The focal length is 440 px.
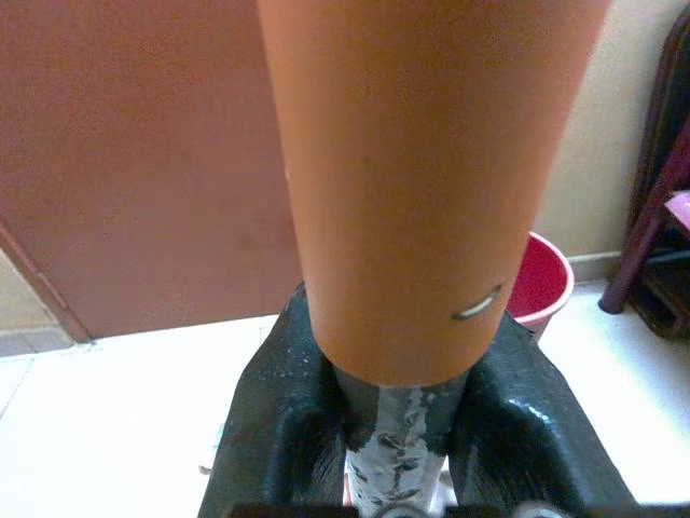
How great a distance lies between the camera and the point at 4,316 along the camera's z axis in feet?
3.083

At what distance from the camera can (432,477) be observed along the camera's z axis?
0.258ft

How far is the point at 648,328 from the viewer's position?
89.8cm

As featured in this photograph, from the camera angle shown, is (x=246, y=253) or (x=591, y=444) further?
(x=246, y=253)

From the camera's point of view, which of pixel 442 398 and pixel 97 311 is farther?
pixel 97 311

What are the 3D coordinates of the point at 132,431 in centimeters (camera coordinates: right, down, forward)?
(-41.2, 32.4, 82.2)

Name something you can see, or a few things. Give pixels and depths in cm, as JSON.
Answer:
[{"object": "broom handle", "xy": [426, 172], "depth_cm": 4.7}]

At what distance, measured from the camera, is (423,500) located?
8.2cm

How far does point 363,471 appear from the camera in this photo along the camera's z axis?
76 millimetres

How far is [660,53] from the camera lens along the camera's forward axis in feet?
2.419

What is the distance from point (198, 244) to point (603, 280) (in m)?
0.903

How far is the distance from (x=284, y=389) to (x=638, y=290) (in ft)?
3.564

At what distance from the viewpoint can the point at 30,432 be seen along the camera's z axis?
0.845 meters

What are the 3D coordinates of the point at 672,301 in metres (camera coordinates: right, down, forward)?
(0.641, 0.083, 0.863)

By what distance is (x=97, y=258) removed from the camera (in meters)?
0.867

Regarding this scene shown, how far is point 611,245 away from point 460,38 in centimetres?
115.2

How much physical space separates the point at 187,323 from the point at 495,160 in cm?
105.4

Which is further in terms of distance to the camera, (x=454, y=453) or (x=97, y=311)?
(x=97, y=311)
